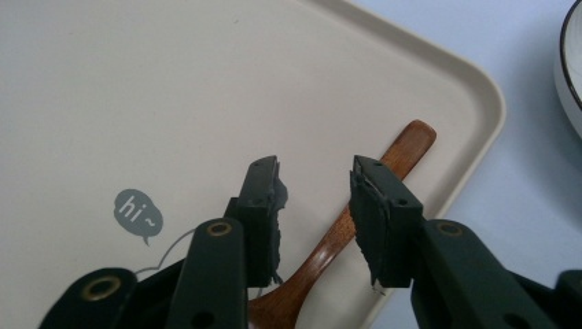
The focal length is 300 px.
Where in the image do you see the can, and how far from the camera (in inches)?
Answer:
Can't see any can.
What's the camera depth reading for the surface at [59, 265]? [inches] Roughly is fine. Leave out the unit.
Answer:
6
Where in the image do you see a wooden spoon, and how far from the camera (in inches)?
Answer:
[332, 241], 5 in
